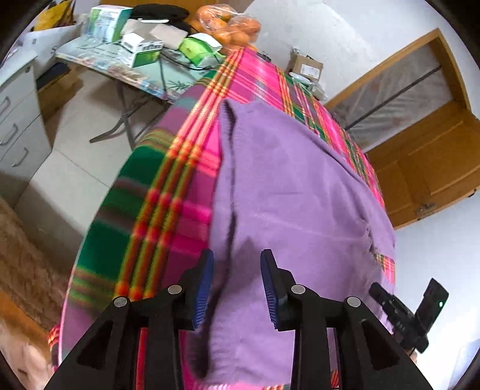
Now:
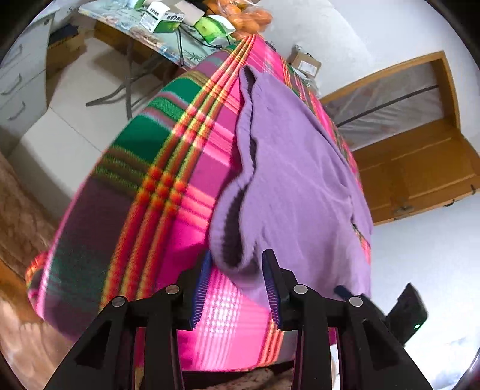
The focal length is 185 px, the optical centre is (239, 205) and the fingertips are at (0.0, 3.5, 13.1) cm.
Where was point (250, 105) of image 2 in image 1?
[229, 160]
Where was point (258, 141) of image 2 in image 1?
[239, 216]
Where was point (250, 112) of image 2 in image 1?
[230, 171]
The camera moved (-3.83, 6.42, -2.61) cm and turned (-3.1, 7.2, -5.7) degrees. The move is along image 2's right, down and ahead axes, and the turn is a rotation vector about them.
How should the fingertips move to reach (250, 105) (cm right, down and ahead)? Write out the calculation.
Match in image 1: (229, 160)
Lens distortion: too large to triangulate
Depth ≈ 19.2 cm
Right of the camera ≈ 1.3 cm
Down from the camera ≈ -11.7 cm
From the fingertips = (right, down, depth) - fingertips = (1.3, -11.7, 19.2) - (0.0, 3.5, 13.1) = (1.3, -15.2, 6.1) cm
Would the fingertips close on that exact spot? no
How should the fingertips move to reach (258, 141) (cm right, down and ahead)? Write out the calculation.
Match in image 1: (239, 216)
Lens distortion: small
With the camera's turn undone = (239, 216) rotated by (3.1, -7.2, 5.7) degrees = (215, 205)
Parallax in y = 205 - 141 = 64 px
Pixels from centre = 205 - 205 = 0 px
Depth = (focal length · move down - pixels from centre · move ahead) / parallax = (185 · 6.42 - 0 · (-2.61)) / 64 = (1187.7 - 0) / 64 = 1187.7 / 64 = 18.6 cm
Right of the camera ≈ 2.0 cm
Down from the camera ≈ -6.8 cm
From the fingertips = (right, down, depth) - fingertips = (2.0, -6.8, 18.6) - (0.0, 3.5, 13.1) = (2.0, -10.3, 5.5) cm
Would the fingertips close on that exact spot? no
